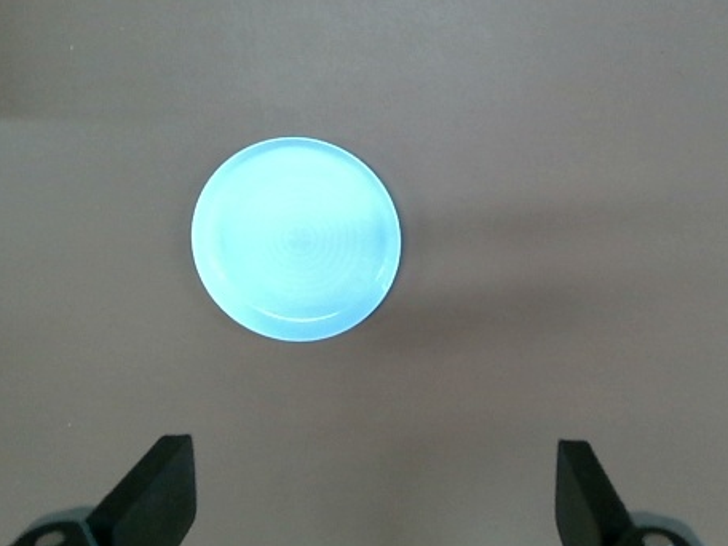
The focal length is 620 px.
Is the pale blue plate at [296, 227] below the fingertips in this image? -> no
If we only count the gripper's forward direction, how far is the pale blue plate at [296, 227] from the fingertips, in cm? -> 40.0
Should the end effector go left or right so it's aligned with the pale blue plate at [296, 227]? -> left
